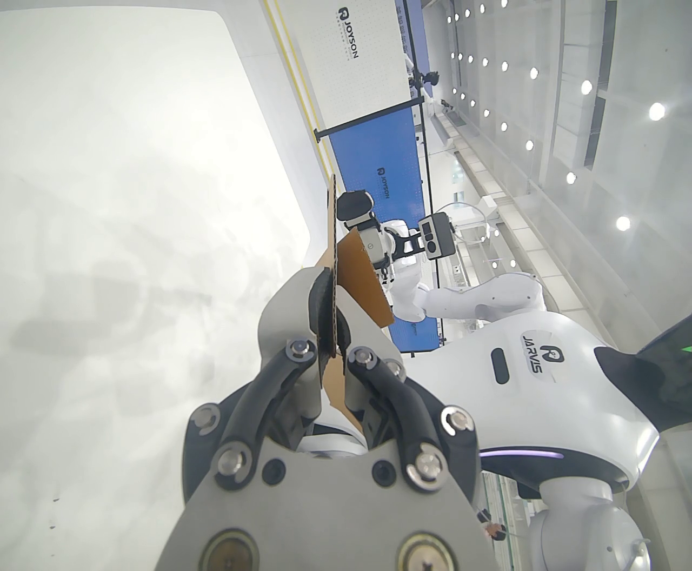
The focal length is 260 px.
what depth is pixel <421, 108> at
252.6 cm
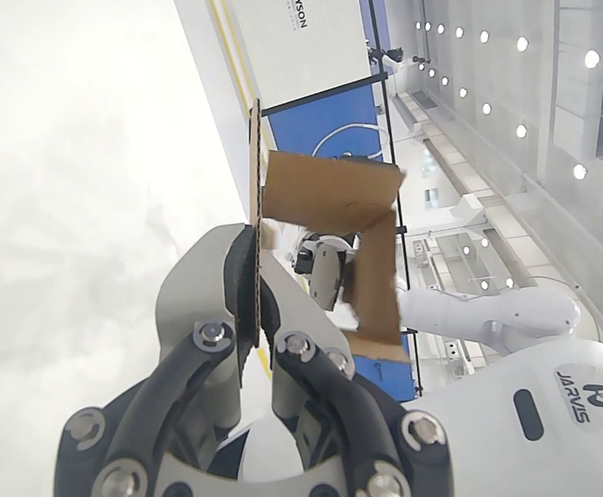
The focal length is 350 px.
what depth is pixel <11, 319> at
24.5 cm
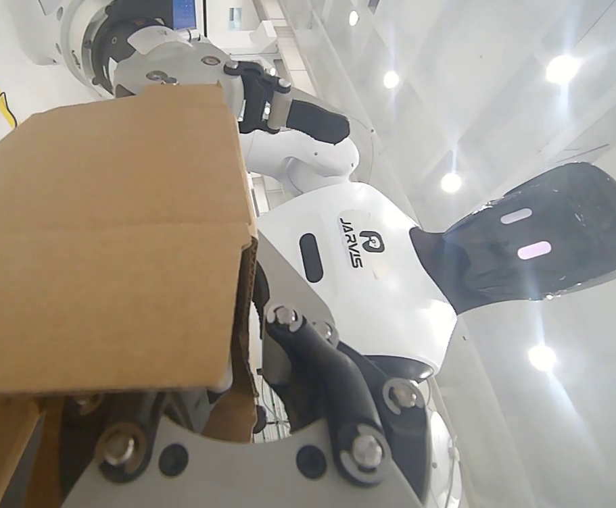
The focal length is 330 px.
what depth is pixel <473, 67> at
433.6 cm
